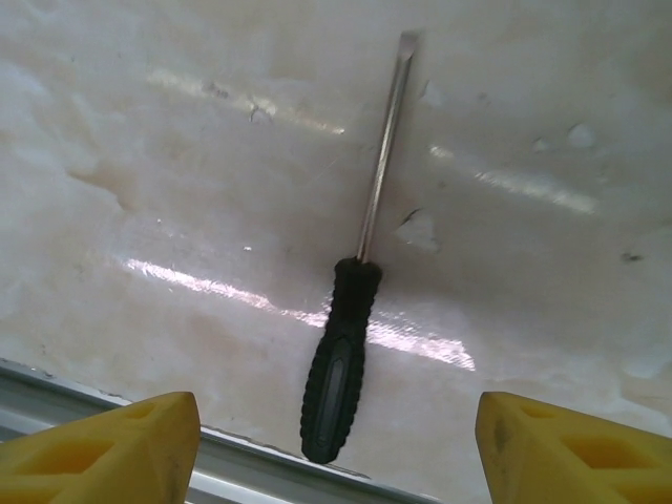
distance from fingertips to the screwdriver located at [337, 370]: 4.8 centimetres
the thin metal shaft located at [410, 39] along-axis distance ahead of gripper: 7.4 centimetres
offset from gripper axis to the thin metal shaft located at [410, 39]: 2.2 centimetres to the right; 7.8 centimetres up
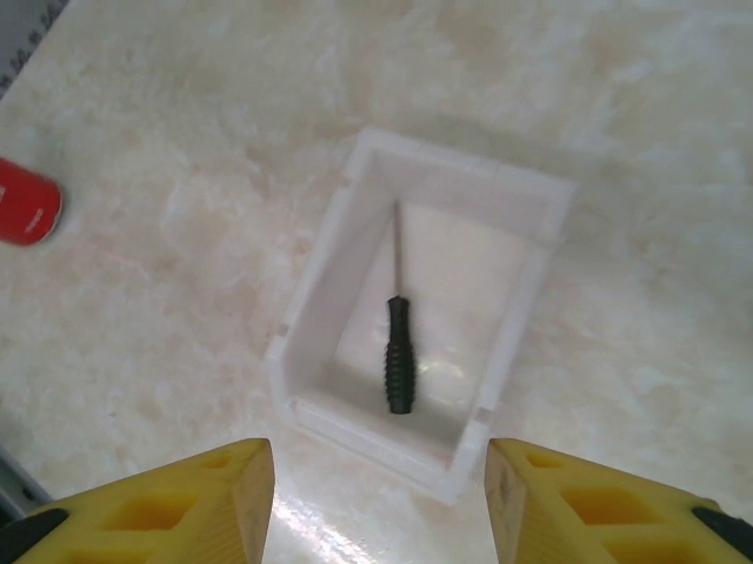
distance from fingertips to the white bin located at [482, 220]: 22.4 centimetres
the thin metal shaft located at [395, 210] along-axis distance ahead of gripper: 25.2 centimetres
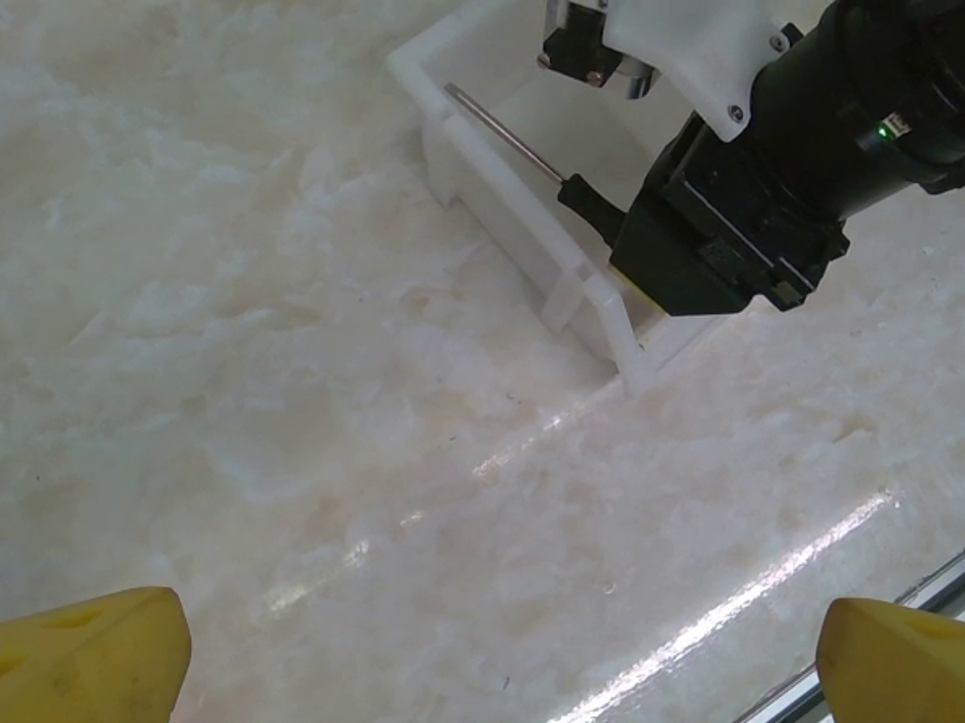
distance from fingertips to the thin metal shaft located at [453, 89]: 26.3 centimetres
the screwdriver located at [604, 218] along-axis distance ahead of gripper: 22.8 centimetres
